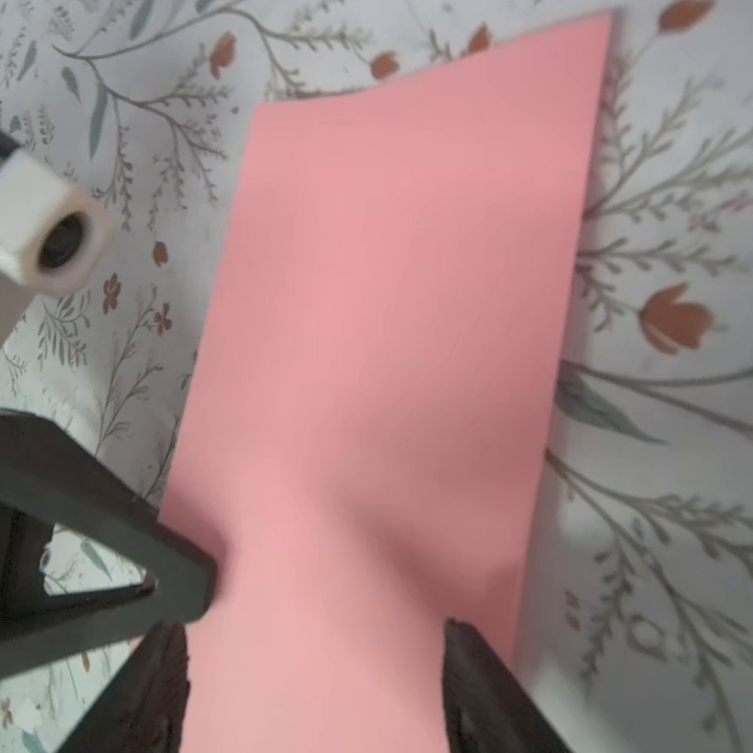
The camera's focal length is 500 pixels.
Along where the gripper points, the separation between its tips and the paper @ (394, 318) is 57 mm.
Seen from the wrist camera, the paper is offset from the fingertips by 22 mm to the right.
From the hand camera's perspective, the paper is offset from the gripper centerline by 40 mm up.
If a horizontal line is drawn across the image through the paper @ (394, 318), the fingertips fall below it.
